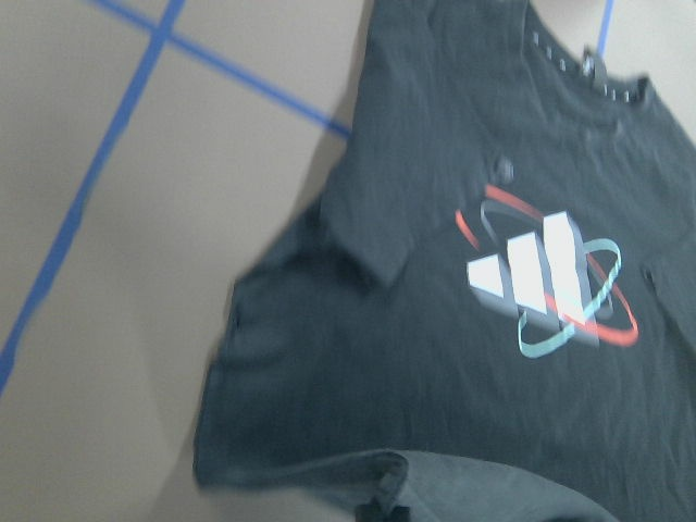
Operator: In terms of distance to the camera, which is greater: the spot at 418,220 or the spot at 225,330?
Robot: spot at 418,220
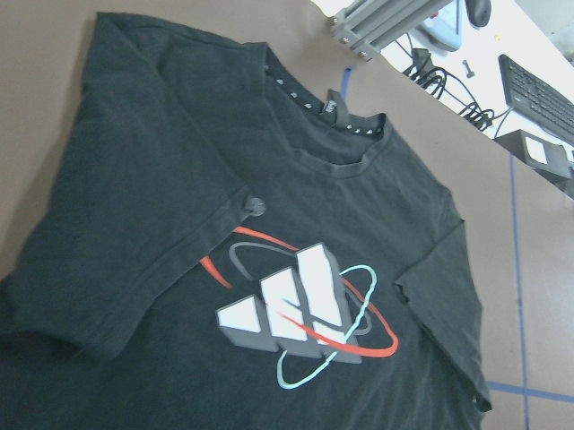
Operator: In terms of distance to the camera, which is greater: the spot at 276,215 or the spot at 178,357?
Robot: spot at 276,215
